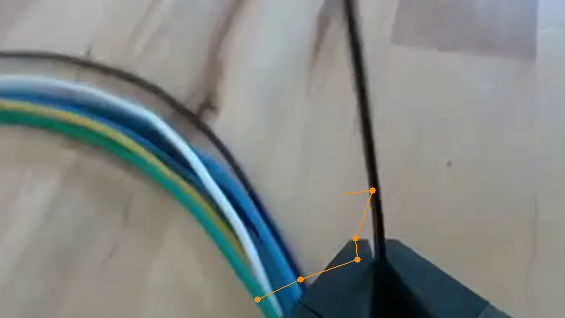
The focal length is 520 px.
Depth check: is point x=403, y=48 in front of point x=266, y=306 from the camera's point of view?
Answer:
No
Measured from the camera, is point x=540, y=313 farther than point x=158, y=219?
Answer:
No
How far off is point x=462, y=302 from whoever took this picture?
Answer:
2.9in
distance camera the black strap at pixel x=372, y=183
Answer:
5.7in
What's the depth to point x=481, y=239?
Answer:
5.1in
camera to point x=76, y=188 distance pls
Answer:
6.4in
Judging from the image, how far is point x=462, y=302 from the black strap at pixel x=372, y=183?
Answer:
2.8in
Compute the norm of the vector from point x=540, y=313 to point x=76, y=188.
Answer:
5.3in
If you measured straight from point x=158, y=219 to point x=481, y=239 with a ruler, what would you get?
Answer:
3.6in
